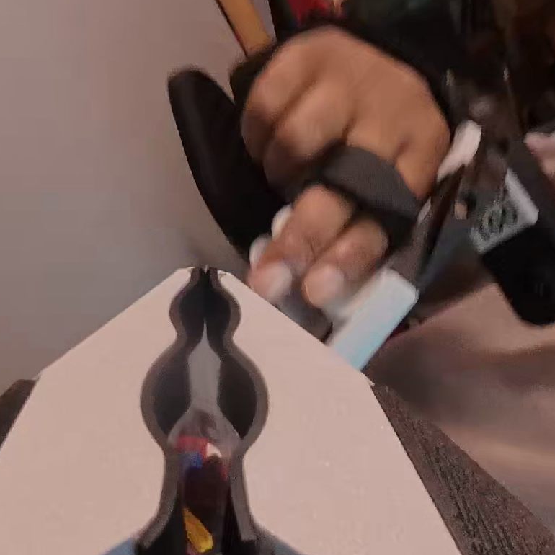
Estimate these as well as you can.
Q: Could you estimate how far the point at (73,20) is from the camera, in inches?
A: 10.8 inches
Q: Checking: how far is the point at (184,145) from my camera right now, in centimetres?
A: 35.2 centimetres
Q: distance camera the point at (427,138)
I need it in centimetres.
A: 24.7 centimetres
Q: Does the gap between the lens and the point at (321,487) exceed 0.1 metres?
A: no
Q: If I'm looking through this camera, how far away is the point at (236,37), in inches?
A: 26.2 inches
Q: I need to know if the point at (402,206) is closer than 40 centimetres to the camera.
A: yes
